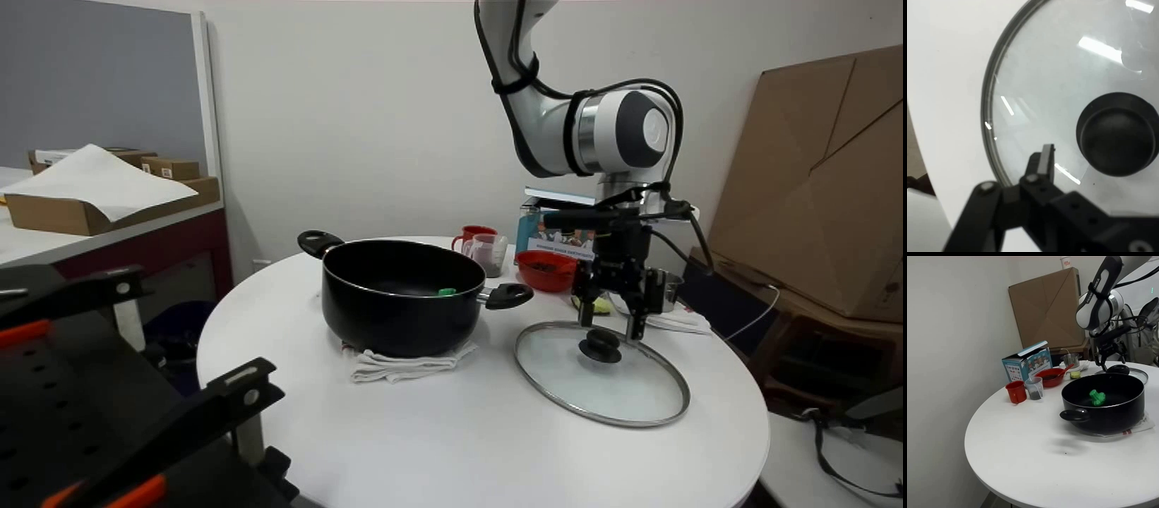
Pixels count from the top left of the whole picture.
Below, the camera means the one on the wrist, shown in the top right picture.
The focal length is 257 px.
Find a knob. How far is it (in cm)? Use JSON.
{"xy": [1117, 136], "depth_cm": 16.3}
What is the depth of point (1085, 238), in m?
0.080
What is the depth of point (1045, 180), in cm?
11.9
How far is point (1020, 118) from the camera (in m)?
0.239
